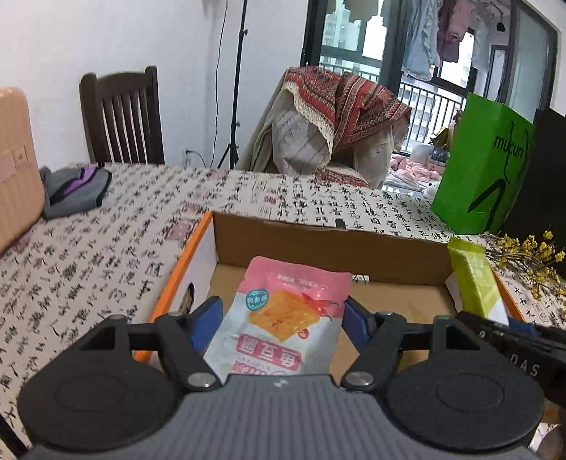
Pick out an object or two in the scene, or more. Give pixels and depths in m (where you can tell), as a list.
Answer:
- grey cloth (74, 189): 0.383 m
- green bar (474, 283): 0.172 m
- pink snack pouch (284, 319): 0.132 m
- open orange cardboard box (320, 243): 0.288 m
- calligraphy-print cloth (103, 247): 0.303 m
- pink case (13, 167)

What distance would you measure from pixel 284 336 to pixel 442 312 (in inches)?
9.84

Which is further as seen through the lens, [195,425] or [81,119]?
[81,119]

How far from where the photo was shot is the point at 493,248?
0.406 meters

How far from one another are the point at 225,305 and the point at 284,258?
0.085 m

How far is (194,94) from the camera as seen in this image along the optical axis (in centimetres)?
136.6

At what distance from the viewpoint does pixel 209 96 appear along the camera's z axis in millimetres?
1534

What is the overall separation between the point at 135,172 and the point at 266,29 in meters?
1.320

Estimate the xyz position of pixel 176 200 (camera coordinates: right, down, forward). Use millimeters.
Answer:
(-177, -49, 423)

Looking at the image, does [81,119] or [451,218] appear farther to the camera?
[81,119]

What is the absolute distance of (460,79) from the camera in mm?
2560

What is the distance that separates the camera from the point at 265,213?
0.417 metres

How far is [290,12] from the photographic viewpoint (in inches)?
49.67

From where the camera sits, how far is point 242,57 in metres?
1.305

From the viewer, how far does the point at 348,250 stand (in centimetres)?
29.1

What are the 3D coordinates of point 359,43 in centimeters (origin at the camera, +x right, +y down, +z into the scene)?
(57.4, -139.9, 161.4)

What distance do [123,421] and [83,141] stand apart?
80.9 centimetres
